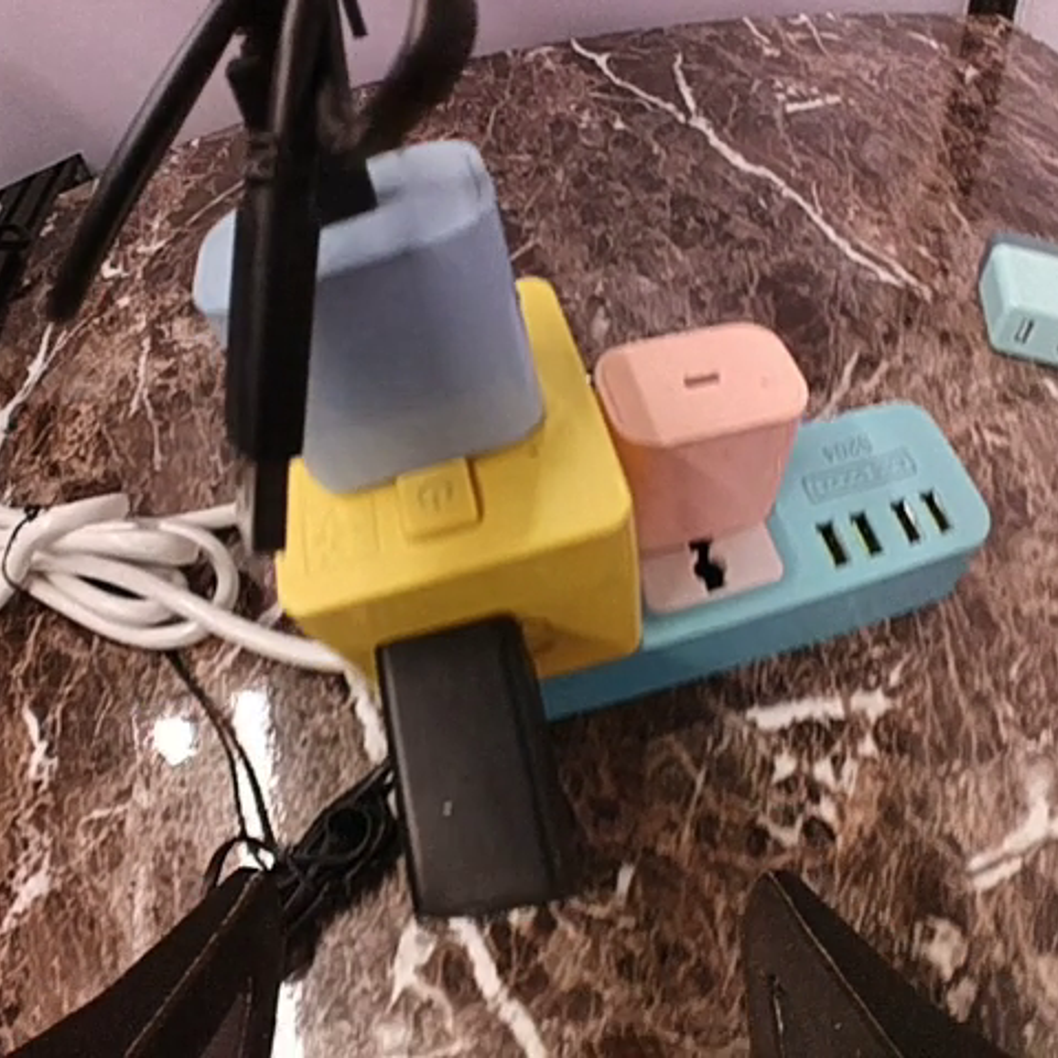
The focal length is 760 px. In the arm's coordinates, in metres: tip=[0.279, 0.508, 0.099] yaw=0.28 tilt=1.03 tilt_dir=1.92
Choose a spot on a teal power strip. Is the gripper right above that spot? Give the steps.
Teal power strip: at (878, 523)
Going straight down, the gripper lands at: (526, 920)
Offset right in the picture: about 0.085 m
Offset up in the picture: about 0.089 m
Picture right, in the arm's axes = (cos(yaw), sin(yaw)) = (cos(0.28), sin(0.28)) = (0.961, 0.276)
Picture up, in the arm's axes = (-sin(yaw), cos(yaw)) = (-0.276, 0.961)
Move = offset right * picture right + offset up * picture up = 0.085 * (0.961, 0.276) + 0.089 * (-0.276, 0.961) = (0.057, 0.109) m
Goal = tip + move = (0.279, 0.508) + (0.057, 0.109) = (0.336, 0.617) m
Distance to move = sqrt(0.057^2 + 0.109^2) = 0.123 m
Lined up (within 0.02 m)? 0.123 >= 0.02, so no
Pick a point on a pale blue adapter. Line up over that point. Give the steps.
Pale blue adapter: at (424, 380)
Going straight down, the gripper lands at: (526, 920)
Offset right in the picture: about -0.009 m
Offset up in the picture: about 0.068 m
Picture right, in the arm's axes = (cos(yaw), sin(yaw)) = (cos(0.28), sin(0.28)) = (0.961, 0.276)
Picture up, in the arm's axes = (-sin(yaw), cos(yaw)) = (-0.276, 0.961)
Move = offset right * picture right + offset up * picture up = -0.009 * (0.961, 0.276) + 0.068 * (-0.276, 0.961) = (-0.027, 0.063) m
Goal = tip + move = (0.279, 0.508) + (-0.027, 0.063) = (0.252, 0.571) m
Distance to move = sqrt((-0.027)^2 + 0.063^2) = 0.069 m
Already lined up (within 0.02 m)? 0.069 >= 0.02, so no
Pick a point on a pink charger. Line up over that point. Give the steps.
Pink charger: at (702, 406)
Going straight down, the gripper lands at: (526, 920)
Offset right in the picture: about 0.036 m
Offset up in the picture: about 0.093 m
Picture right, in the arm's axes = (cos(yaw), sin(yaw)) = (cos(0.28), sin(0.28)) = (0.961, 0.276)
Picture up, in the arm's axes = (-sin(yaw), cos(yaw)) = (-0.276, 0.961)
Move = offset right * picture right + offset up * picture up = 0.036 * (0.961, 0.276) + 0.093 * (-0.276, 0.961) = (0.009, 0.099) m
Goal = tip + move = (0.279, 0.508) + (0.009, 0.099) = (0.288, 0.607) m
Distance to move = sqrt(0.009^2 + 0.099^2) = 0.099 m
Already lined up (within 0.02 m)? 0.099 >= 0.02, so no
